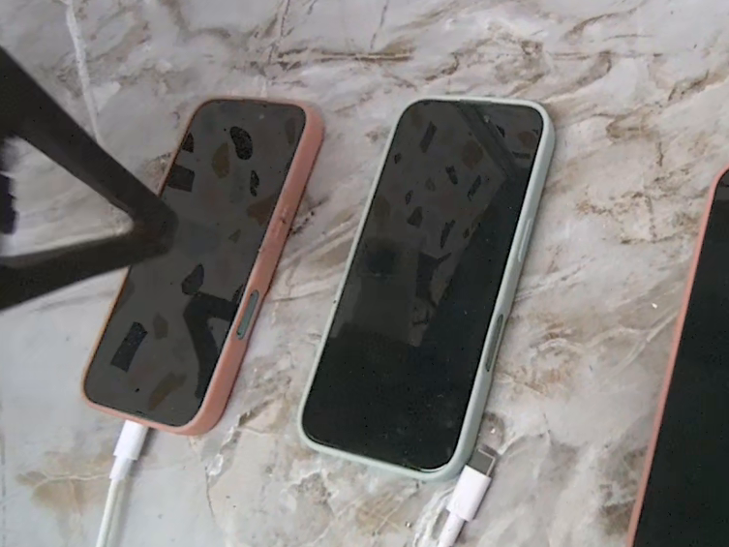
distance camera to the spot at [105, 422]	13 in
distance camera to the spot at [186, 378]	12 in
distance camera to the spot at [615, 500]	8 in
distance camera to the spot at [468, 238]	10 in
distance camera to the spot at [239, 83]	15 in
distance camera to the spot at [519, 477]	9 in
